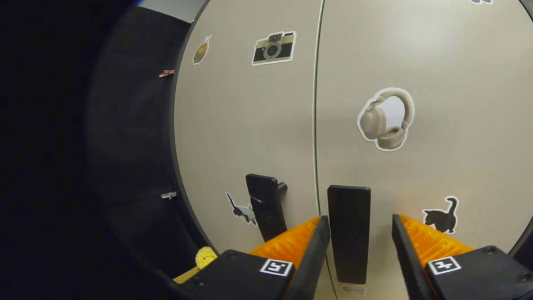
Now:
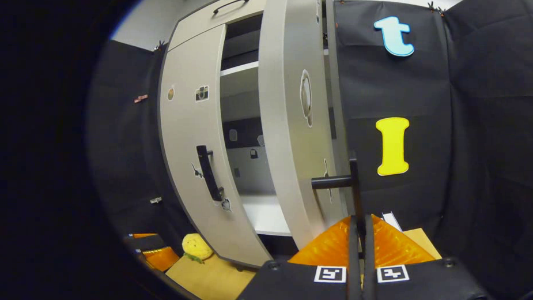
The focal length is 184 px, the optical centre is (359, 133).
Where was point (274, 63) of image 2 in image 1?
moved
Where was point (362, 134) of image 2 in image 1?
hidden
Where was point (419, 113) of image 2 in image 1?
hidden
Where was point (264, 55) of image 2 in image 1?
moved
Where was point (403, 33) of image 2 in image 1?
hidden
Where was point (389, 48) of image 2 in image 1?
hidden
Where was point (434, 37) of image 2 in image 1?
hidden
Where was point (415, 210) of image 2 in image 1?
hidden
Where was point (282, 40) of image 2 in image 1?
moved
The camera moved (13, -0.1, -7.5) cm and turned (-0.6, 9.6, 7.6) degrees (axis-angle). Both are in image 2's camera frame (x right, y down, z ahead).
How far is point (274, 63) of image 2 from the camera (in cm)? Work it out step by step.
Match in image 1: it moved, so can't triangulate
Depth by eye ≈ 8.5 cm
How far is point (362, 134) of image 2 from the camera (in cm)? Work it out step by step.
Match in image 1: hidden, so can't triangulate
Depth by eye ≈ 80.7 cm
